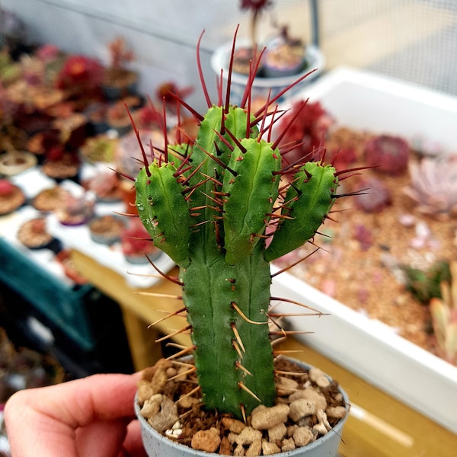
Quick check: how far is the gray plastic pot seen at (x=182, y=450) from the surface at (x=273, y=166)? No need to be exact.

Looks like 9cm.

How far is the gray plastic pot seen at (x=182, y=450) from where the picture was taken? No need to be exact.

Roughly 23cm from the viewpoint.

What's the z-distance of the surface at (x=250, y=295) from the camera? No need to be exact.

Approximately 22cm.

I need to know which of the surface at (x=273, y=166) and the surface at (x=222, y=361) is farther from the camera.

The surface at (x=222, y=361) is further.

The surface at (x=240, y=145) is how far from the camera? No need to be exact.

Roughly 19cm from the viewpoint.

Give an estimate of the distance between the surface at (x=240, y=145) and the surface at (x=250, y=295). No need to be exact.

My estimate is 5cm.

